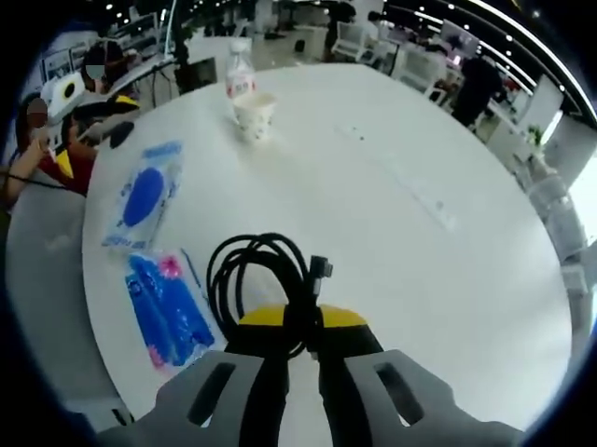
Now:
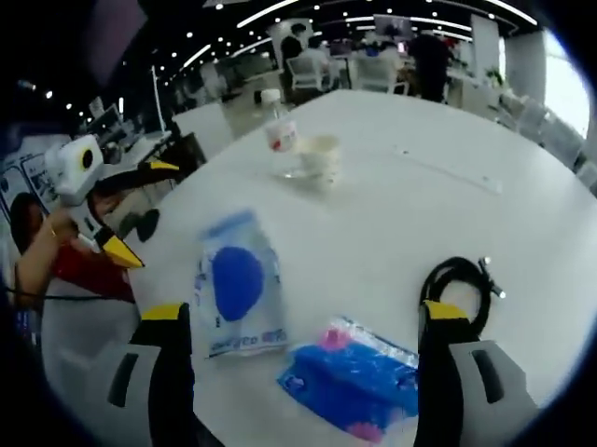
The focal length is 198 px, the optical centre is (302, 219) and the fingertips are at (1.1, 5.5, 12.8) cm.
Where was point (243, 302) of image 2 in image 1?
[138, 214]
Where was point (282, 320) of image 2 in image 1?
[151, 236]
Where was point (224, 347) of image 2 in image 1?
[110, 242]
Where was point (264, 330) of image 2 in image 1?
[138, 239]
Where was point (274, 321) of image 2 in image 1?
[145, 235]
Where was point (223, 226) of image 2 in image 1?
[158, 151]
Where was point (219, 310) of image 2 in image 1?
[123, 215]
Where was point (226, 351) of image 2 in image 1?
[110, 244]
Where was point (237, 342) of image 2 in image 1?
[118, 241]
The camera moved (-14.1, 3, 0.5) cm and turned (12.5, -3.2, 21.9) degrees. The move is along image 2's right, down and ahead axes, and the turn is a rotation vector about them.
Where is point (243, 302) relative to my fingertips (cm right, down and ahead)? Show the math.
Same point in image 1: (138, 214)
Lens distortion: too large to triangulate
Depth by eye ≈ 22.0 cm
Right of the camera ≈ -7.2 cm
Down from the camera ≈ 10.1 cm
Offset = (right, down, depth) − fingertips = (-7.2, 10.1, 22.0) − (1.1, 5.5, 12.8) = (-8.3, 4.6, 9.2) cm
Would closing now pinch that exact spot? no
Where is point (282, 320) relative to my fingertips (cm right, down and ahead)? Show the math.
Same point in image 1: (151, 236)
Lens distortion: too large to triangulate
Depth by eye ≈ 19.5 cm
Right of the camera ≈ -2.2 cm
Down from the camera ≈ 11.0 cm
Offset = (right, down, depth) − fingertips = (-2.2, 11.0, 19.5) − (1.1, 5.5, 12.8) = (-3.3, 5.5, 6.7) cm
Would closing now pinch that exact spot? no
